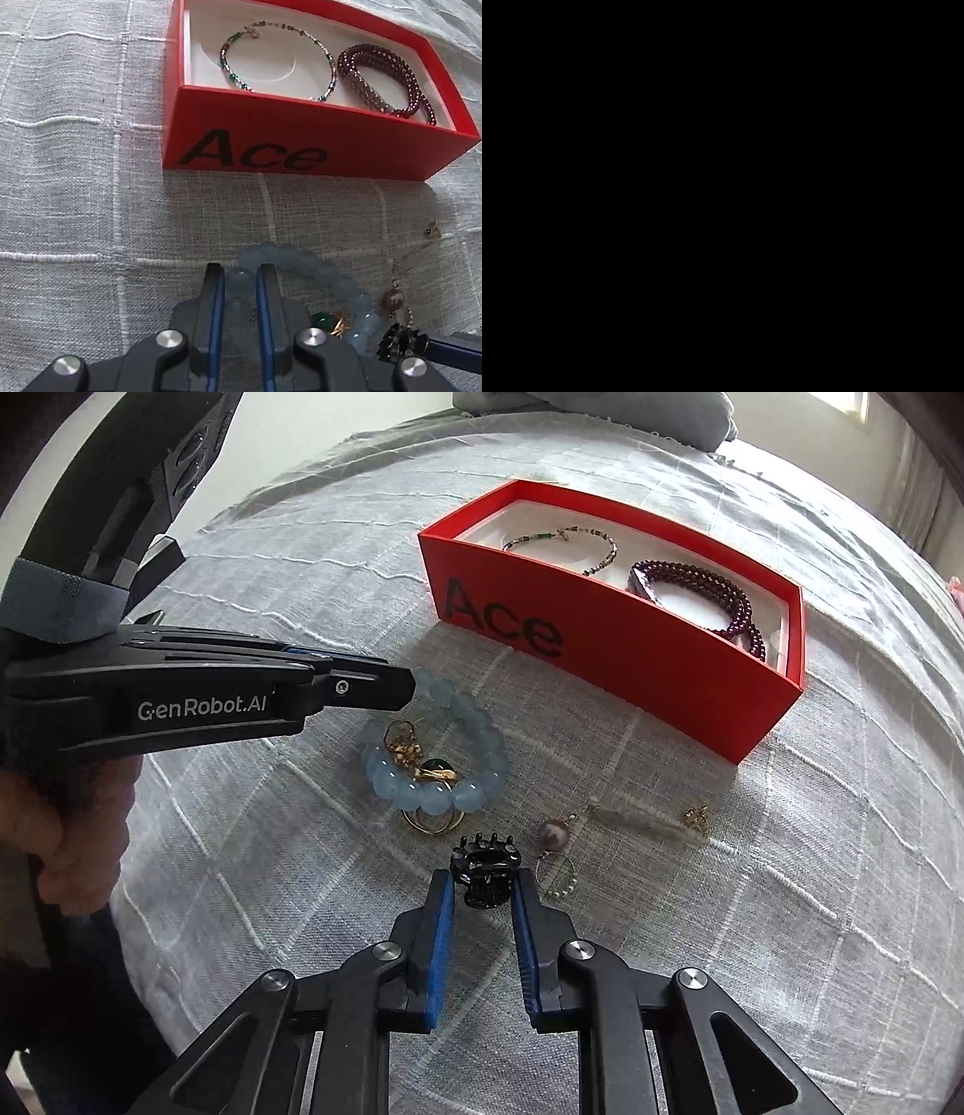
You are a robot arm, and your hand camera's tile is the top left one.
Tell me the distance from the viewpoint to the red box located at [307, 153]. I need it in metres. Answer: 0.155 m
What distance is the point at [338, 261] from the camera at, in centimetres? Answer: 16.0 cm
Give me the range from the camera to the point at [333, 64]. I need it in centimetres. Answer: 15.8 cm
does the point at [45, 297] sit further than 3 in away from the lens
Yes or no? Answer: Yes
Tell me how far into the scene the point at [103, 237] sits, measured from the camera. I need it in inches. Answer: 5.2 in
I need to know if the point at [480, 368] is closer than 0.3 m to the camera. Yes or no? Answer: Yes
